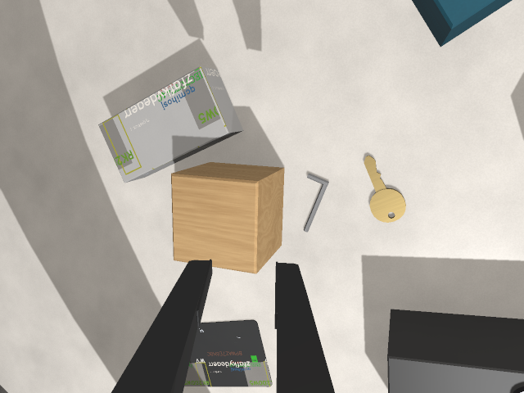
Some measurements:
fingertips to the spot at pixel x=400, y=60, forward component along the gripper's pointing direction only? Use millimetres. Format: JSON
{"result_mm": 121}
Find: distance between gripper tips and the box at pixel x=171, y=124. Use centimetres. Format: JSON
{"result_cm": 13.9}
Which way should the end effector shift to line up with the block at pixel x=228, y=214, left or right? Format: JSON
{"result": "left"}
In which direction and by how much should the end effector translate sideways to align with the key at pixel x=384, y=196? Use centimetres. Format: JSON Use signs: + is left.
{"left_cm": -7.6}
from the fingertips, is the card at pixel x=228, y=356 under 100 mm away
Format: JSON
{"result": false}
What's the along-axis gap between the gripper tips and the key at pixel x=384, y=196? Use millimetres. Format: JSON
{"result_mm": 102}
